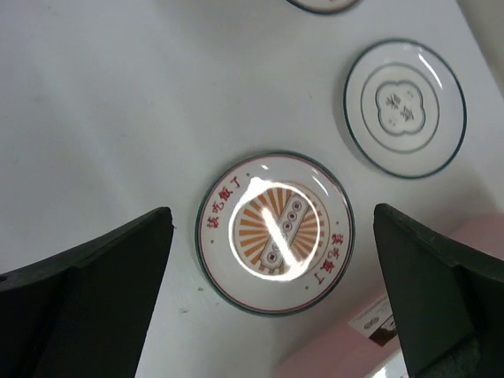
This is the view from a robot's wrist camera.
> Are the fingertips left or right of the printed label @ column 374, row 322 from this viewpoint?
Left.
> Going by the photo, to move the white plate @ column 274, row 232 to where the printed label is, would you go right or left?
Right.
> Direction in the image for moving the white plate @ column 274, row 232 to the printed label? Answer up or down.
Down.
